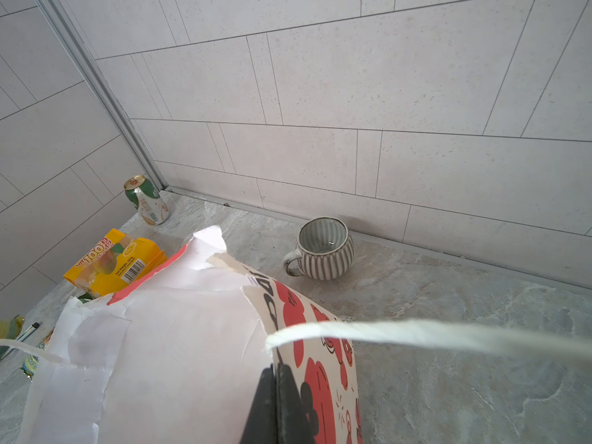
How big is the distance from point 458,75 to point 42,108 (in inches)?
31.29

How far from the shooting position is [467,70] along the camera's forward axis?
12.30 inches

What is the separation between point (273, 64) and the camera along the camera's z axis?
1.328 feet

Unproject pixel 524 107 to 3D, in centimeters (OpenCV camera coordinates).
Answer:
(25.4, -11.9, 31.1)

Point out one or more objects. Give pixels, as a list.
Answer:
- paper bag (171, 365)

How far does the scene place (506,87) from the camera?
0.308m

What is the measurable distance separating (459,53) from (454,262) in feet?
0.962

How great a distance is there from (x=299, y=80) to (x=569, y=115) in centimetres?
32.1

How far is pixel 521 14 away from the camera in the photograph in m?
0.270

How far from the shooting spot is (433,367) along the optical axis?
1.125ft

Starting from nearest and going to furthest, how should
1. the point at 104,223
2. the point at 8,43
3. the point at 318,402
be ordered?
the point at 318,402, the point at 8,43, the point at 104,223

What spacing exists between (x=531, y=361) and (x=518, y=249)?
159 mm

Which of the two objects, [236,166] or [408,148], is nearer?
[408,148]

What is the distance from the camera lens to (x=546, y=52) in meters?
0.279

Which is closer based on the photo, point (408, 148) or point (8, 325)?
point (408, 148)

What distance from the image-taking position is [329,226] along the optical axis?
1.538 ft

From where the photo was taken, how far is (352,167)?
1.516 feet

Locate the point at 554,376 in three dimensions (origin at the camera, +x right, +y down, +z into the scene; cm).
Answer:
(31.6, 17.7, 32.2)
